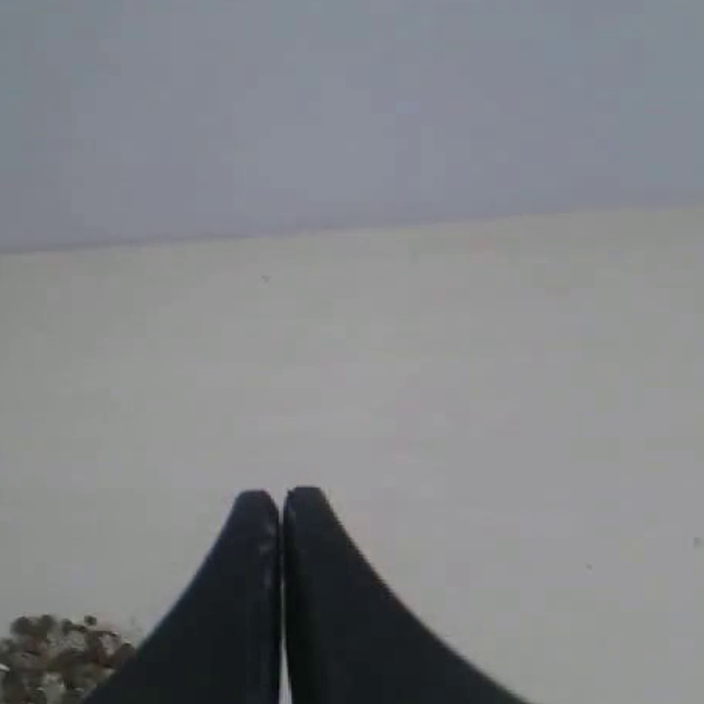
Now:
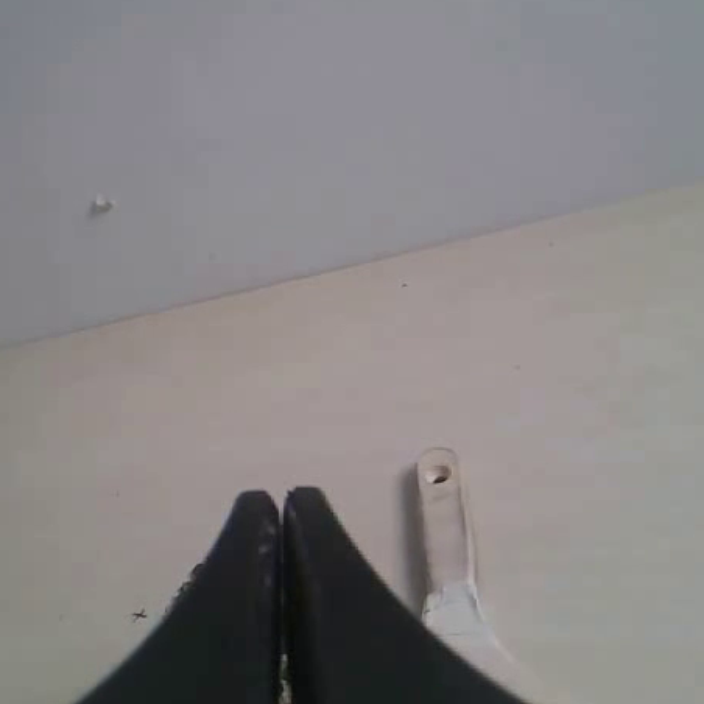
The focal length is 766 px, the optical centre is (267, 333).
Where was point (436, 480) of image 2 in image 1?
hidden
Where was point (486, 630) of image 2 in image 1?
out of view
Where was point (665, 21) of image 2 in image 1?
[560, 47]
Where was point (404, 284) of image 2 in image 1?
[261, 273]
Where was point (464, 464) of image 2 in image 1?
hidden
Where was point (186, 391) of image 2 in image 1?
[9, 369]
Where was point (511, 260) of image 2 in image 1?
[372, 267]
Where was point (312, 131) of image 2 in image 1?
[180, 88]
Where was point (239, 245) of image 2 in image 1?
[84, 195]
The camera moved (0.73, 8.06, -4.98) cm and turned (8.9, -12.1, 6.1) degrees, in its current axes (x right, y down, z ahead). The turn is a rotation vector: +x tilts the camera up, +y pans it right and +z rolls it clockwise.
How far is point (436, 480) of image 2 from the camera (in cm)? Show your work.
Match in image 1: hidden, so can't triangulate
Depth ≈ 42.1 cm
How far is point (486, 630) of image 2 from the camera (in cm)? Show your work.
Match in image 1: out of view, so can't triangulate
Depth ≈ 33.8 cm
